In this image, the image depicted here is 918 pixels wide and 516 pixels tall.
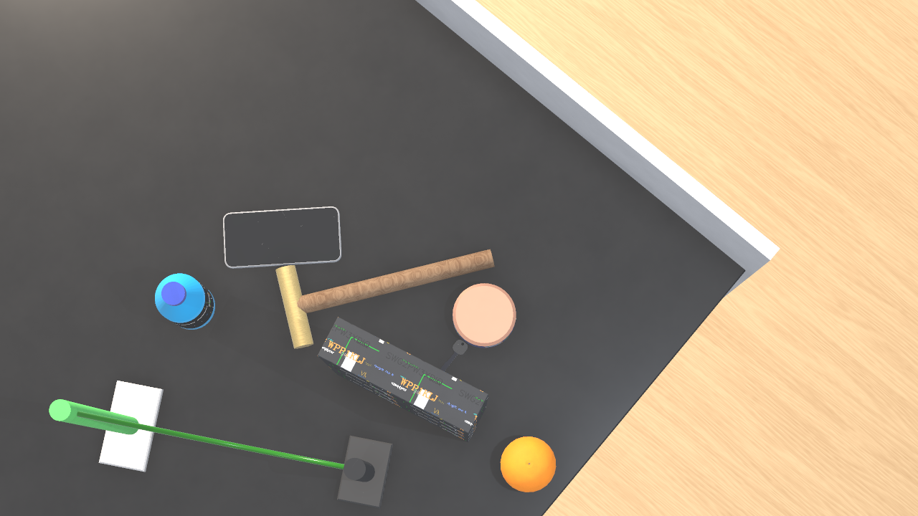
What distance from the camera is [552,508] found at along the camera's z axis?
3082 millimetres

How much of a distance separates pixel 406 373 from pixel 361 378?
2.06 inches

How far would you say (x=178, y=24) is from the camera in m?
2.38

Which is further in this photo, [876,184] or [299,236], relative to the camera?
[876,184]

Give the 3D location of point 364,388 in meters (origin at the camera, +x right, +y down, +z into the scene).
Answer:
(-0.127, 0.176, 2.310)

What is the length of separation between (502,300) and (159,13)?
626mm

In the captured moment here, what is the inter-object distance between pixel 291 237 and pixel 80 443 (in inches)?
15.56

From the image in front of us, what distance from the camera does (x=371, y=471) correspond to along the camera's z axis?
2.21 m

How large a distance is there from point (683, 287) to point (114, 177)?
0.79m

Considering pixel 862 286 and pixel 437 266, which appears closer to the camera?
pixel 437 266

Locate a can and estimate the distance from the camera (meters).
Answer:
(484,315), 2.290 meters

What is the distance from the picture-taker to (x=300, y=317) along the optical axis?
2300 millimetres

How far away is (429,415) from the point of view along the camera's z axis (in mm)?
2066

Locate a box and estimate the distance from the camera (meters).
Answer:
[403,379], 2.010 meters

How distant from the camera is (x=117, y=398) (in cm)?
229.7

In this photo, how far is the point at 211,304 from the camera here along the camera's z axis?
229.2cm

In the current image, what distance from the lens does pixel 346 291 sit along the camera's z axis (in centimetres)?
230.5

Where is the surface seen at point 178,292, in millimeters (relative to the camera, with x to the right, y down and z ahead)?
(-356, 43, 2179)
